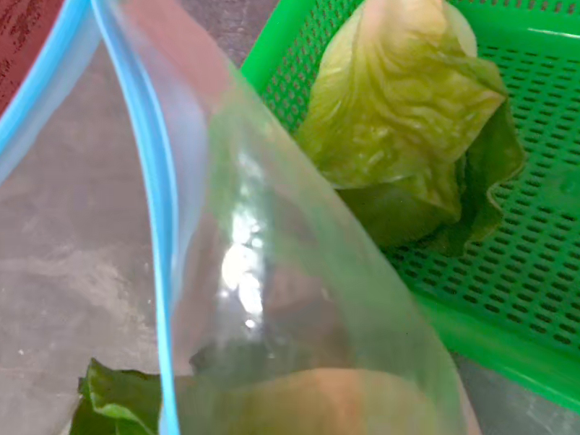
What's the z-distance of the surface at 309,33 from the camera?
0.371 metres

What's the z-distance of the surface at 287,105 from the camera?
0.373 metres

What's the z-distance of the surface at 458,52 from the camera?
0.323 metres

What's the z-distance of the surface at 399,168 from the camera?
0.279 metres

